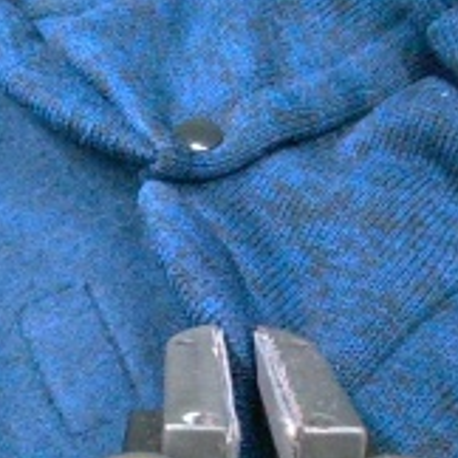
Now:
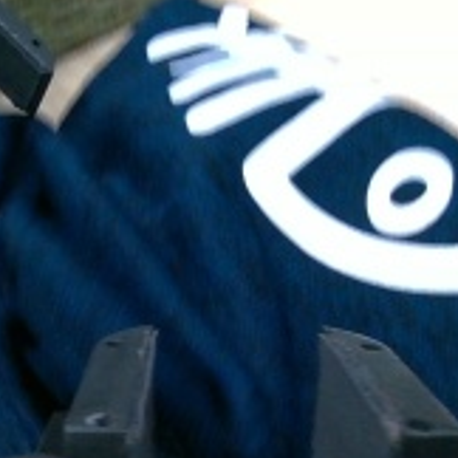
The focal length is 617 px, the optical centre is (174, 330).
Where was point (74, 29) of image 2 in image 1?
out of view
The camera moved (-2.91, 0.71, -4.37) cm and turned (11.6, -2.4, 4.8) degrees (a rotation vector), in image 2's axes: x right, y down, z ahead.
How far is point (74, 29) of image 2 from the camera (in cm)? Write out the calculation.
Match in image 1: out of view, so can't triangulate
Estimated depth ≈ 33.9 cm
